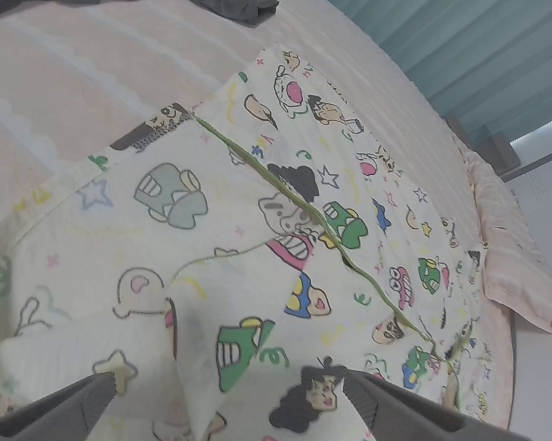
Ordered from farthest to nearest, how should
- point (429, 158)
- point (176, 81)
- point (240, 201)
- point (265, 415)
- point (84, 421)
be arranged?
1. point (429, 158)
2. point (176, 81)
3. point (240, 201)
4. point (265, 415)
5. point (84, 421)

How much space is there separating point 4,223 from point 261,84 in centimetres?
25.2

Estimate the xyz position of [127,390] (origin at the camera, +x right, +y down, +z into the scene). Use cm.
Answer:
(-7.0, 8.2, 8.5)

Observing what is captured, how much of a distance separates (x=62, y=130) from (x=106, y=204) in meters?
0.07

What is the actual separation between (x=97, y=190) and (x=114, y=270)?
0.05 metres

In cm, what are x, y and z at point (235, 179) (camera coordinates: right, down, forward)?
(-2.7, -2.9, 16.9)

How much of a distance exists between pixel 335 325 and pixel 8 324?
210 mm

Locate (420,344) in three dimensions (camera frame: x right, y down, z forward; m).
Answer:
(0.163, 0.127, 0.230)

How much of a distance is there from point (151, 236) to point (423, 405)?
14.4cm

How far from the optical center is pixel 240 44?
27.4cm

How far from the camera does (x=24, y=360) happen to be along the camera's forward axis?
6.1cm

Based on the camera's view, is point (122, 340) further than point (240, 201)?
No

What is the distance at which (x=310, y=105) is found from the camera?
276mm

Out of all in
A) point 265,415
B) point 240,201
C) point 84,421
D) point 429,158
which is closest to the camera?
point 84,421

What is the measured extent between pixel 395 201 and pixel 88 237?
33.2cm

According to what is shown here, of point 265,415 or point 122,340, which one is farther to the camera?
point 265,415

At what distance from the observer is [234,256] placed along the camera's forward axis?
0.501 ft

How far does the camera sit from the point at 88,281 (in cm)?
9.7

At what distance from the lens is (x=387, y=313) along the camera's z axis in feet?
0.71

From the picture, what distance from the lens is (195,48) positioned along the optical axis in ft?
0.74

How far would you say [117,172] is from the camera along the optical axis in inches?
5.09

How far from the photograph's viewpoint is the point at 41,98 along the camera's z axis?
11.6 cm

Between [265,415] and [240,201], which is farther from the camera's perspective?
[240,201]
